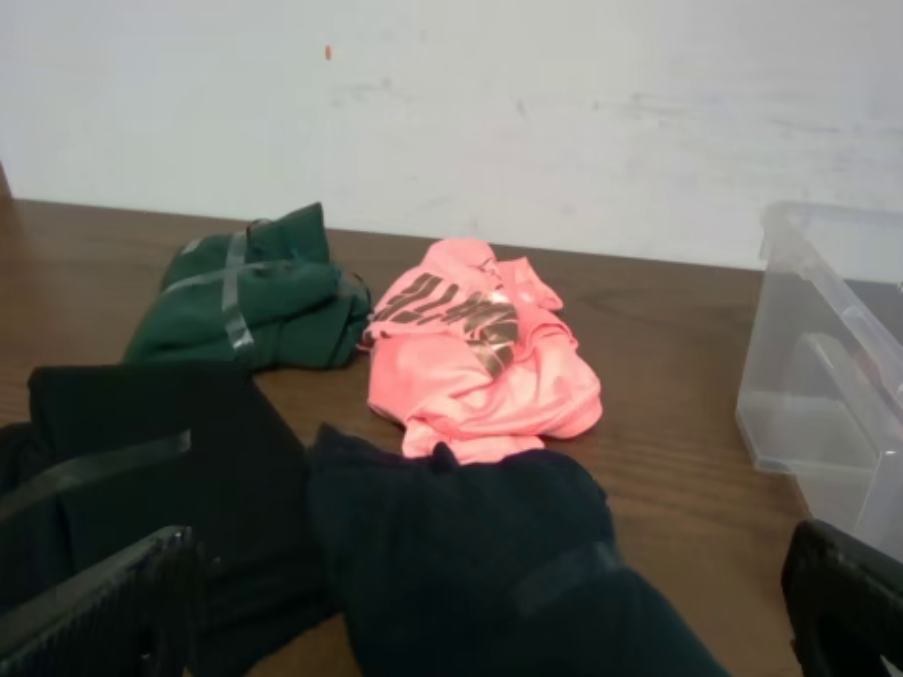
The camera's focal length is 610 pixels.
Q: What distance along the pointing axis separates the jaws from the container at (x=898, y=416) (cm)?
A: about 10.8cm
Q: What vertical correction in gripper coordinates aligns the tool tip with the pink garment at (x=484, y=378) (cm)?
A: 9.9cm down
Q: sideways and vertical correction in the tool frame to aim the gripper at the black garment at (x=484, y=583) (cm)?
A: 0.1cm to the right, 11.4cm down
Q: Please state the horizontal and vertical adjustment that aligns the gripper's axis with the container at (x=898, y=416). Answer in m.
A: 0.146m to the right, 0.045m down
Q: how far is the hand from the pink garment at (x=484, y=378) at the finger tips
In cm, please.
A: about 24.8cm
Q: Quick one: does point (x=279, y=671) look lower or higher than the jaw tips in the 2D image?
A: lower
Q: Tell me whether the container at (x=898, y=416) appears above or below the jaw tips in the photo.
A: above
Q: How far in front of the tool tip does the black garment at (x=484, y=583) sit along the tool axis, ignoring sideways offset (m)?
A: about 0.097m
